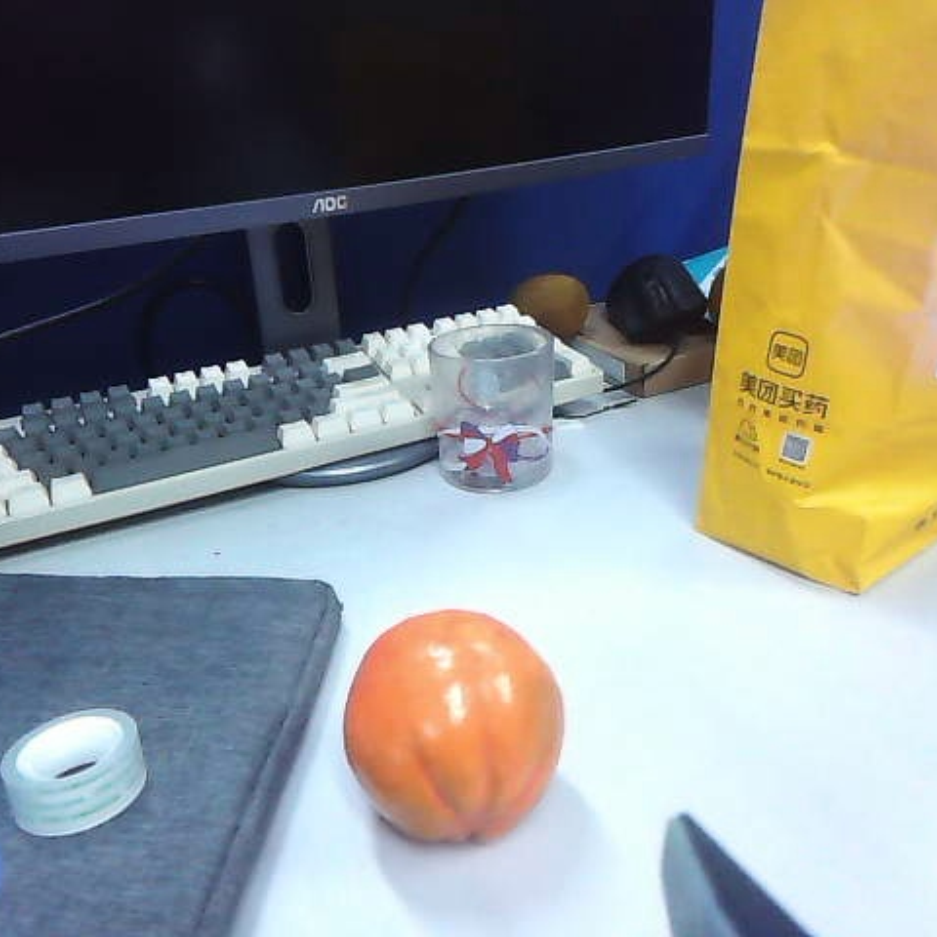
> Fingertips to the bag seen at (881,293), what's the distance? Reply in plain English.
It's 365 mm.
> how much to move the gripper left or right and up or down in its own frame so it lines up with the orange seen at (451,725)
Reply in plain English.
It's 21 mm to the right and 125 mm down in the gripper's frame.
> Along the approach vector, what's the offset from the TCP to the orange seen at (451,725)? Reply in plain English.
Roughly 140 mm.
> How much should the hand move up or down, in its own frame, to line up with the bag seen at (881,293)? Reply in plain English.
The up/down offset of the bag seen at (881,293) from the tool axis, in the gripper's own frame, is 37 mm down.
